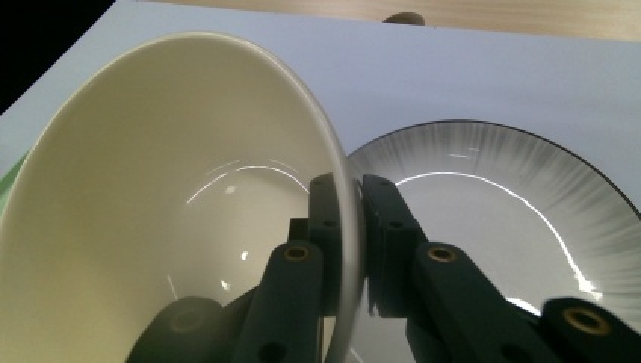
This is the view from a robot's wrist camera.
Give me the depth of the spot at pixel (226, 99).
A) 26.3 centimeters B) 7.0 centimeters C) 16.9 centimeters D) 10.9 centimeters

D

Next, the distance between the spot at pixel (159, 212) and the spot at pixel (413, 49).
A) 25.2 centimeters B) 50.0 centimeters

A

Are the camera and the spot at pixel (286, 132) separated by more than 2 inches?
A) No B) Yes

B

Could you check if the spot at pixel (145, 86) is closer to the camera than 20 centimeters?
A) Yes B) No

A

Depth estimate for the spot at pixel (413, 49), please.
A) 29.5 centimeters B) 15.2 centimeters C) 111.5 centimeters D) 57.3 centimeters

A

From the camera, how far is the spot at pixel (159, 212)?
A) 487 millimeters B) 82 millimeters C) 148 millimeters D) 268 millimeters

C

